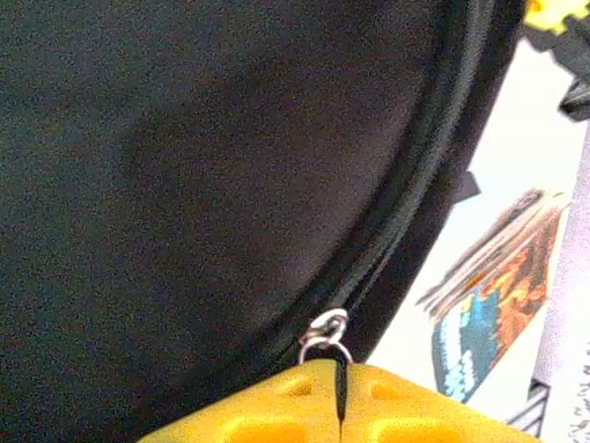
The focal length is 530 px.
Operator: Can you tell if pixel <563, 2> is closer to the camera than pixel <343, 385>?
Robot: no
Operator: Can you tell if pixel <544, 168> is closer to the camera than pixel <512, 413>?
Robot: yes
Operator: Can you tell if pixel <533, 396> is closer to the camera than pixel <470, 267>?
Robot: no
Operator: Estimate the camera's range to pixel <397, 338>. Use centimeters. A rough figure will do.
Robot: 42 cm
